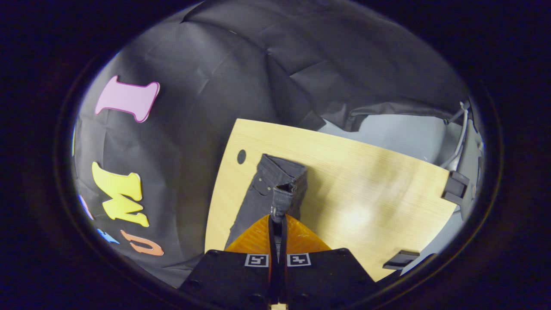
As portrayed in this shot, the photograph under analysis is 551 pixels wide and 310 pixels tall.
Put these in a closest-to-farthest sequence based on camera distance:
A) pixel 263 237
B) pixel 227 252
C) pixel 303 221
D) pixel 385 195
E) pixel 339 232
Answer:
pixel 227 252, pixel 263 237, pixel 385 195, pixel 339 232, pixel 303 221

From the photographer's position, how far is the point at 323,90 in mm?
748

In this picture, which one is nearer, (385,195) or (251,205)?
(385,195)

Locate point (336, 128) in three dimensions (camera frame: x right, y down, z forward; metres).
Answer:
(0.504, -0.288, 1.052)

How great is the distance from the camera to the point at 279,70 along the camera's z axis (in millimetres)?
598

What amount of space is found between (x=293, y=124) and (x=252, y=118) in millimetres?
455

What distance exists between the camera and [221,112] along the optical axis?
20.46 inches

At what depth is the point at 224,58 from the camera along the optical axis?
1.306ft

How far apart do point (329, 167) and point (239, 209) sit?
14.15 inches

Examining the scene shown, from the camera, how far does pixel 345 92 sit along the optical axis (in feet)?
2.401

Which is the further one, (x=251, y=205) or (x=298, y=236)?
(x=251, y=205)

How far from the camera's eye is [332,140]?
27.1 cm

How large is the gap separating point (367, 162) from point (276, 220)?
0.200 metres

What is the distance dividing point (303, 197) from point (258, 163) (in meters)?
0.193

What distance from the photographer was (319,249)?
0.074 metres

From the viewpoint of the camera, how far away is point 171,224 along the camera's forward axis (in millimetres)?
470

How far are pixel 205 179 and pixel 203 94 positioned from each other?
422mm

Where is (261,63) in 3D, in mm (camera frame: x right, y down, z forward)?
(-67, -506, 501)

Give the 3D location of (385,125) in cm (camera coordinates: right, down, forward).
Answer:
(80.8, -28.3, 74.9)

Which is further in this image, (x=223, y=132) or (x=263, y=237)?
(x=223, y=132)

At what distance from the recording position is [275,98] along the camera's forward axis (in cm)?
64.5

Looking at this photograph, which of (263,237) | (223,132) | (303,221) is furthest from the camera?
(223,132)

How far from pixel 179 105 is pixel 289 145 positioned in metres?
0.438
